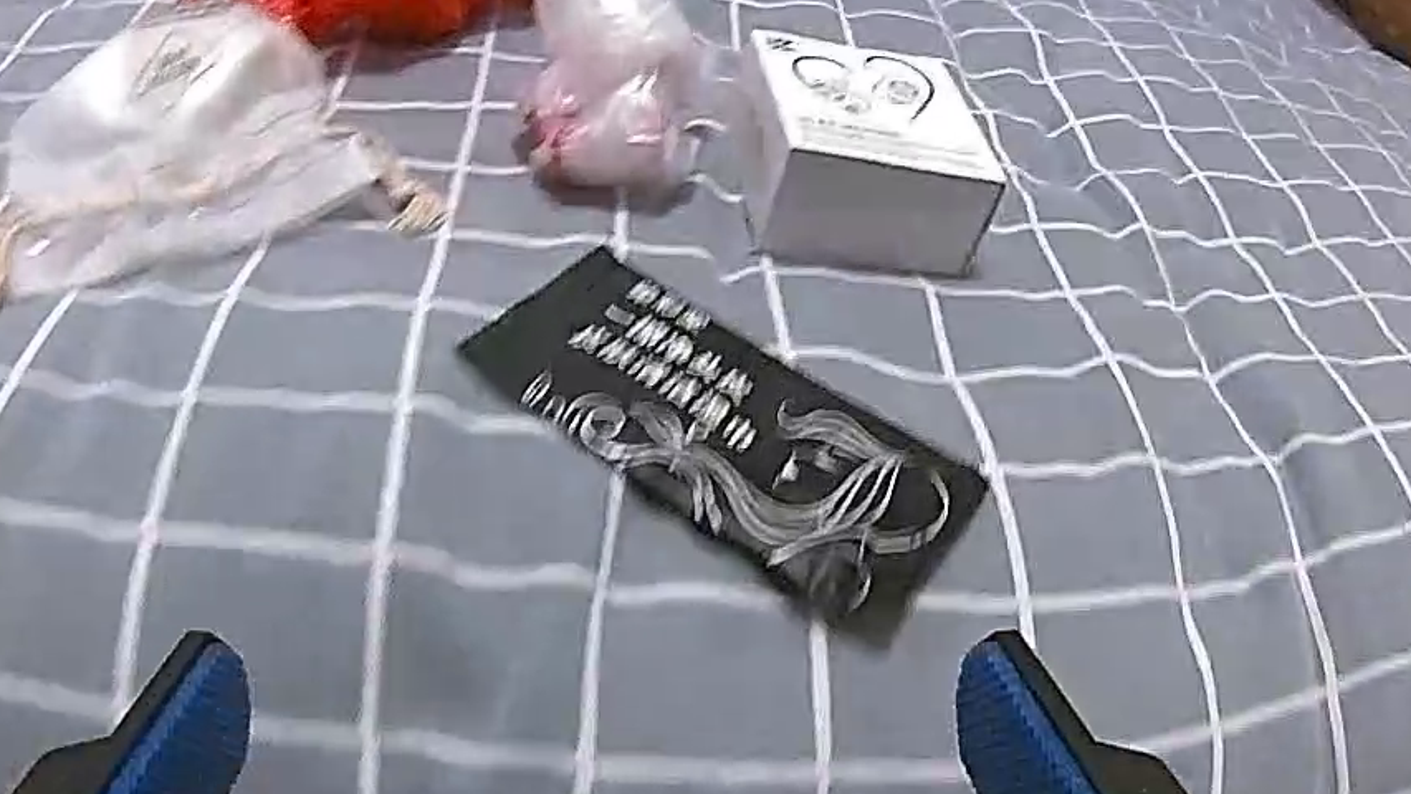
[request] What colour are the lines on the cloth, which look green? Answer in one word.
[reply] White
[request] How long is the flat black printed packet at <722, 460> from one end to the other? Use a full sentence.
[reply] Measured along its longest side, the flat black printed packet at <722, 460> is about 4.7 inches.
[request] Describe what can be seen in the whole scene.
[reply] A grey cloth with white grid lines fills the view, with a flat black item printed with pale swirls lying near the middle. Behind it are a white box, a shiny clear plastic wrapping with something pinkish inside, a whitish pouch with a cord, and something orange-red at the top edge. Two blue and black gripper fingers show at the bottom.
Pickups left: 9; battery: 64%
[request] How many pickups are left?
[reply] 9 pickups
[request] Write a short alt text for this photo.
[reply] Two gripper fingers reach over a grey and white checked cloth with a few small items lying on it.
